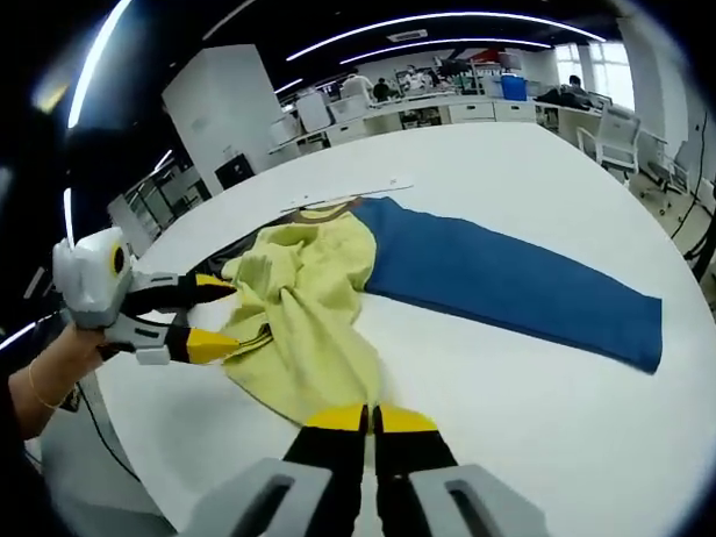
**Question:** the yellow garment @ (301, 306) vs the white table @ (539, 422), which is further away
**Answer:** the yellow garment

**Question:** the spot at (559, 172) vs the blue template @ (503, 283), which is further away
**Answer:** the spot at (559, 172)

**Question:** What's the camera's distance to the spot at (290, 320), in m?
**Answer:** 0.203 m

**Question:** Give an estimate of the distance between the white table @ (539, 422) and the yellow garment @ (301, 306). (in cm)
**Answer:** 21.2 cm

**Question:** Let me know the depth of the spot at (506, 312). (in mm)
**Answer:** 172 mm

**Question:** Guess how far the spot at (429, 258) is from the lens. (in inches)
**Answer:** 9.8 in

